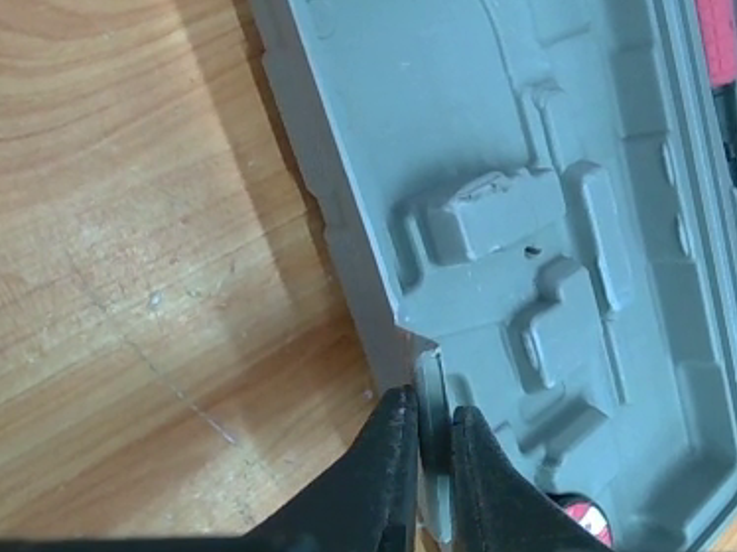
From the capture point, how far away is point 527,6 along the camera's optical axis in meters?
0.203

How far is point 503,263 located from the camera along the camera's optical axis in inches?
7.69

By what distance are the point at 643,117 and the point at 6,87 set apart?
0.164 metres

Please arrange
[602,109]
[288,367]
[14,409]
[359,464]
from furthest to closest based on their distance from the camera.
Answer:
1. [602,109]
2. [288,367]
3. [14,409]
4. [359,464]

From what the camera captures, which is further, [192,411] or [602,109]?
[602,109]

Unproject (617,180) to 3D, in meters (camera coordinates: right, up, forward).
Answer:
(0.074, 0.028, 0.224)

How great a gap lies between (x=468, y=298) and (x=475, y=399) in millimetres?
26

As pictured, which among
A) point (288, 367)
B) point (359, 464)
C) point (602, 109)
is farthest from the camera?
point (602, 109)

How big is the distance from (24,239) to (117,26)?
0.044 m

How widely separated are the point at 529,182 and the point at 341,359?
0.064m

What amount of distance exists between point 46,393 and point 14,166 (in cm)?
4.1

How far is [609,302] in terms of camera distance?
0.696 ft

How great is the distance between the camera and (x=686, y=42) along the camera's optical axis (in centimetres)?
21.8

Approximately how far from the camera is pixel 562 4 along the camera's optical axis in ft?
0.689

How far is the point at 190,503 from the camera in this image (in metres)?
0.162

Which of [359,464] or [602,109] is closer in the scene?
[359,464]

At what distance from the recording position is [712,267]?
0.757 feet

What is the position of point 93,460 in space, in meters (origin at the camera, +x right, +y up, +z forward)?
(-0.052, -0.035, 0.151)

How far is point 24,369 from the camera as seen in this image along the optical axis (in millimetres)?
144

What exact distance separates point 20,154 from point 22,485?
60mm

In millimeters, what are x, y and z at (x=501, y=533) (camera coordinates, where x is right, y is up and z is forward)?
(14, -27, 80)

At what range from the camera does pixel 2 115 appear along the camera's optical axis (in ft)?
0.463

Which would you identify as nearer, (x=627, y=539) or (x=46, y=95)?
(x=46, y=95)
